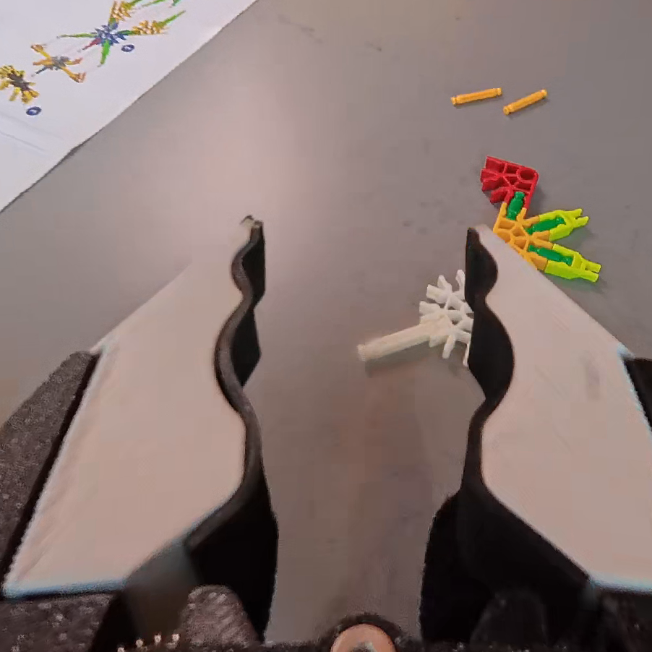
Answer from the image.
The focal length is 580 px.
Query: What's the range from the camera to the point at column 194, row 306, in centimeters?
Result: 10.7 centimeters
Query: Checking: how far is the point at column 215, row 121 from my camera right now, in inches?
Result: 10.8 inches
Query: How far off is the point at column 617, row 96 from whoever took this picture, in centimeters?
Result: 27.1 centimeters
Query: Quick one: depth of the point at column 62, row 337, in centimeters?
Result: 21.6 centimeters
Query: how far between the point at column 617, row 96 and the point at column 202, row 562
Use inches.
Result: 11.5 inches
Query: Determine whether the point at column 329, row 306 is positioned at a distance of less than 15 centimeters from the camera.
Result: no
